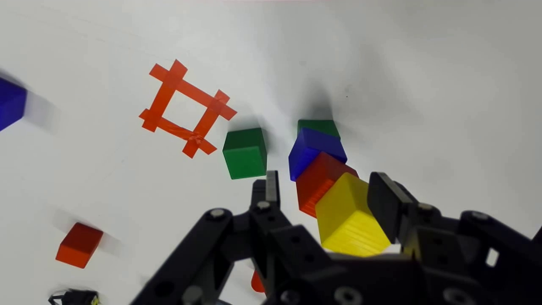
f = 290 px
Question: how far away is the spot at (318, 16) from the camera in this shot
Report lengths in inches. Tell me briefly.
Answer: From where the picture was taken, the spot at (318, 16) is about 13.0 inches away.

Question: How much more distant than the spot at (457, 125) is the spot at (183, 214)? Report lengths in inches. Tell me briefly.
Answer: The range offset of the spot at (183, 214) beyond the spot at (457, 125) is 4.0 inches.

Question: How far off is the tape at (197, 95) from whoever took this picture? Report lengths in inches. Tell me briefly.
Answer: Relative to the camera, the tape at (197, 95) sits at a depth of 15.1 inches.

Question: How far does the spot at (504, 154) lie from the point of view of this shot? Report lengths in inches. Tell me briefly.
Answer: Relative to the camera, the spot at (504, 154) sits at a depth of 16.7 inches.

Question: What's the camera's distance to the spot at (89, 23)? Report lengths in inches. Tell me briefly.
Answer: The depth of the spot at (89, 23) is 13.3 inches.

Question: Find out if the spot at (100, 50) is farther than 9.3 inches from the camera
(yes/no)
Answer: yes

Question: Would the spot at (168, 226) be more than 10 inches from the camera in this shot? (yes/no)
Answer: yes

